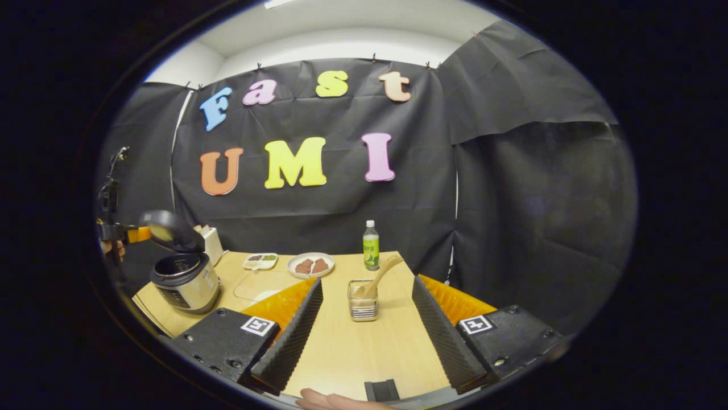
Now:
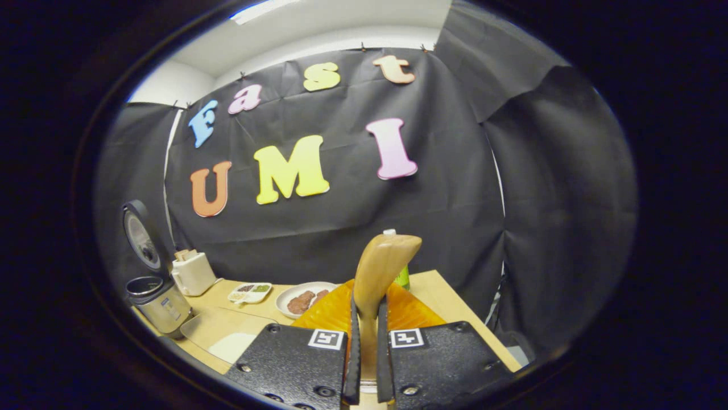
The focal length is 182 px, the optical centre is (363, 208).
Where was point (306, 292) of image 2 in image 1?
[307, 260]
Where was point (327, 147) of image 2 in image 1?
[328, 148]
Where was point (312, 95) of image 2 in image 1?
[321, 100]
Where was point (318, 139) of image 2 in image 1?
[322, 141]
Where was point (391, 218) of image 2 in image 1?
[369, 210]
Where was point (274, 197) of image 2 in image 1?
[280, 184]
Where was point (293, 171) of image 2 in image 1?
[298, 165]
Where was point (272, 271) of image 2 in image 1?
[272, 243]
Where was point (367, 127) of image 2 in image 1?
[363, 138]
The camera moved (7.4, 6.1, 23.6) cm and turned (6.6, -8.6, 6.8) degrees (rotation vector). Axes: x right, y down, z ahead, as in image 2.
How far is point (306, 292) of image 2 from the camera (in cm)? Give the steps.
Match in image 1: (307, 260)
Lens distortion: too large to triangulate
Depth by eye ≈ 48.1 cm
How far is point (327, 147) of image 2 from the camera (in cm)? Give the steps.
Match in image 1: (328, 148)
Lens distortion: too large to triangulate
Depth by eye ≈ 71.2 cm
